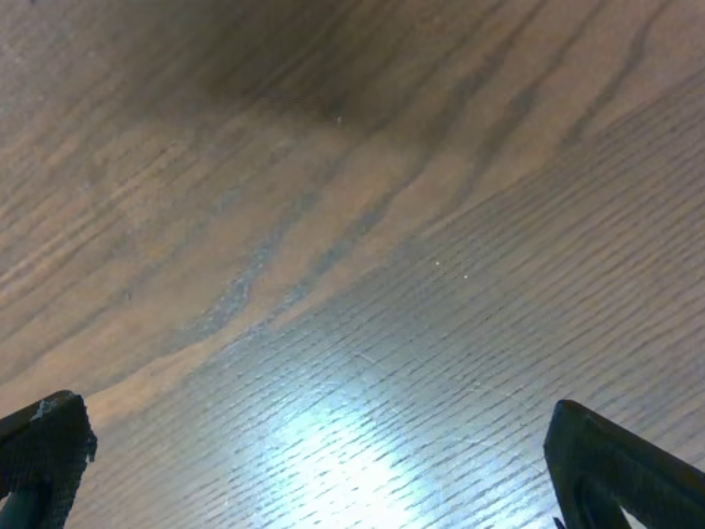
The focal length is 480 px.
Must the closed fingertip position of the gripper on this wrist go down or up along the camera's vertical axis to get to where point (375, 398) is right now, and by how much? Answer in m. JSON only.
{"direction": "down", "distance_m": 0.025}

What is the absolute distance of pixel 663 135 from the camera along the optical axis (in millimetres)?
198

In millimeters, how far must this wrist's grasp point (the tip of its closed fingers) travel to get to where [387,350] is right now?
117

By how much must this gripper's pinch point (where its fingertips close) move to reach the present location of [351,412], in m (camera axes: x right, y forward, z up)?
(0.008, 0.119, -0.031)

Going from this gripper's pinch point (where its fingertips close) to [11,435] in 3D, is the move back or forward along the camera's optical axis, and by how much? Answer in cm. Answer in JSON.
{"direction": "back", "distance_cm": 2.2}

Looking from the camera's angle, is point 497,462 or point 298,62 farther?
point 497,462

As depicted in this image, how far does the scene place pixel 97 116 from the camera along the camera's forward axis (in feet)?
0.645

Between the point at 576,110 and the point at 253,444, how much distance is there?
198 mm

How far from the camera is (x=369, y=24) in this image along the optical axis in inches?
7.58

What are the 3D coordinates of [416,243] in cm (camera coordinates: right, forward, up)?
(2.6, 20.4, 0.9)

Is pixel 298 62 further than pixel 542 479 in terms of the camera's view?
No

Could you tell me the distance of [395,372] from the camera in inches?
8.30

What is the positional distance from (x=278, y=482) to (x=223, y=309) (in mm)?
84

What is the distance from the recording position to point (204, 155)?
0.199m

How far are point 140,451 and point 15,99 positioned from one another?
0.556 ft

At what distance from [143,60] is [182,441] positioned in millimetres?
170

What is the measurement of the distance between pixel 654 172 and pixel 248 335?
180 millimetres

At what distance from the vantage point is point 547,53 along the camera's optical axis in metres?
0.194

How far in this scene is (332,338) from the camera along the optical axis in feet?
0.686

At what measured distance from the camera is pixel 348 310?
208 mm

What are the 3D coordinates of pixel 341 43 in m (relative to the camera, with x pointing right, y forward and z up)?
(-0.005, 0.193, 0.090)

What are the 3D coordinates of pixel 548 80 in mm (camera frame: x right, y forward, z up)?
(77, 196, 73)

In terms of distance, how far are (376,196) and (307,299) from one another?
5.3 cm

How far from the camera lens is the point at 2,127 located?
7.75 inches
